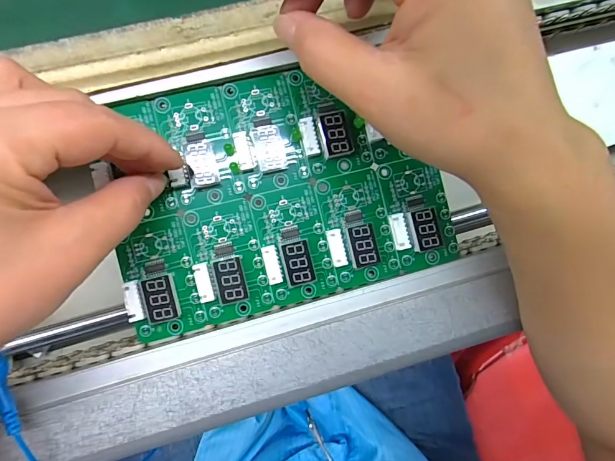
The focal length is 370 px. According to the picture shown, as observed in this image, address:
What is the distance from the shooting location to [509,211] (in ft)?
0.50

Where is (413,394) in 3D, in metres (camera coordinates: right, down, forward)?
(0.103, 0.159, 0.363)

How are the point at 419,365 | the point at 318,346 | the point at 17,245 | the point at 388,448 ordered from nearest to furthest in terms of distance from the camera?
1. the point at 17,245
2. the point at 318,346
3. the point at 388,448
4. the point at 419,365

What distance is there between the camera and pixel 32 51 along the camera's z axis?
180 mm

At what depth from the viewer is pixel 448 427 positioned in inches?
14.69

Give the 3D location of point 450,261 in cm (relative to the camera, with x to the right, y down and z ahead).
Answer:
(8.2, 1.8, 21.4)

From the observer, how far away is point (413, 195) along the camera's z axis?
0.21 meters

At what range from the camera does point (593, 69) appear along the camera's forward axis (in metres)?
0.29

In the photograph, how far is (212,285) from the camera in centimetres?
19.5

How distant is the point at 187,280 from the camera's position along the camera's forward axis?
0.20 meters

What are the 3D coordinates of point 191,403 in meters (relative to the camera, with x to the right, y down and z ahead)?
(-0.058, 0.086, 0.187)

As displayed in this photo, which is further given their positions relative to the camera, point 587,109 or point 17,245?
point 587,109

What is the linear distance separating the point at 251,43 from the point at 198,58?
0.092ft

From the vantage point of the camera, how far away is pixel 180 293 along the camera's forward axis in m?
0.20

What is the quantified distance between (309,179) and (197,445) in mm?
285

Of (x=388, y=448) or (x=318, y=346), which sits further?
(x=388, y=448)

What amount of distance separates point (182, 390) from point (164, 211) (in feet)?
0.30

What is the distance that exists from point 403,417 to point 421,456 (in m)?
0.04

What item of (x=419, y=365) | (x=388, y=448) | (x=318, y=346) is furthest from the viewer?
(x=419, y=365)

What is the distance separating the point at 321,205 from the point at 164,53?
11.1 centimetres

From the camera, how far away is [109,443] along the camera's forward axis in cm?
18.2

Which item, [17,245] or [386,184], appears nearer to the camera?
[17,245]

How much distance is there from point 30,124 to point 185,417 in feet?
0.48
